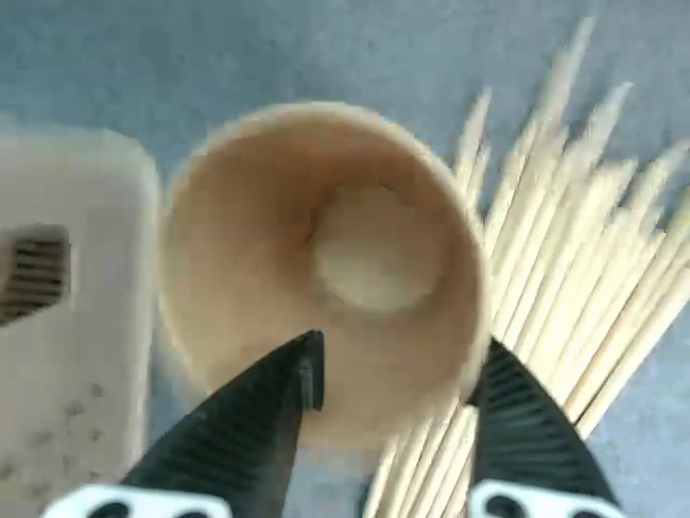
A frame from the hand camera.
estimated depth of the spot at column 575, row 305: 192 mm
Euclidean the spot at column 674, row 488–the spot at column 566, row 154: 153 mm
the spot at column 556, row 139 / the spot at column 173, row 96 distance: 150 mm
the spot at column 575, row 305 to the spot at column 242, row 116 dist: 150 mm
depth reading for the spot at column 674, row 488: 211 mm
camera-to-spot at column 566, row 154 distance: 192 mm
